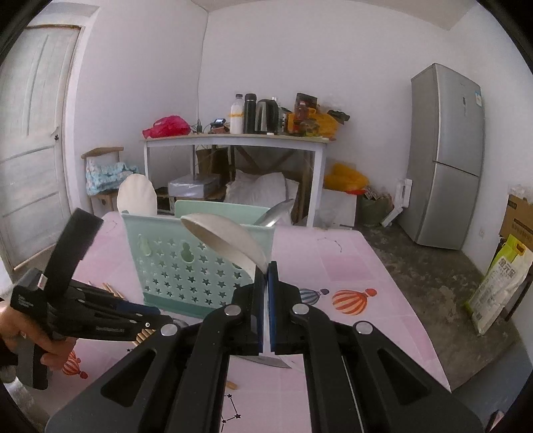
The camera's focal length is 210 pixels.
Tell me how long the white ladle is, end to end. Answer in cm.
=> Looks like 5.1 cm.
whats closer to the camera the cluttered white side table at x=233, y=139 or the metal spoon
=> The metal spoon is nearer.
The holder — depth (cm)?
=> About 21.3 cm.
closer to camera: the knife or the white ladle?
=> The white ladle is closest.
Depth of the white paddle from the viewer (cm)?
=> The depth is 23.3 cm.
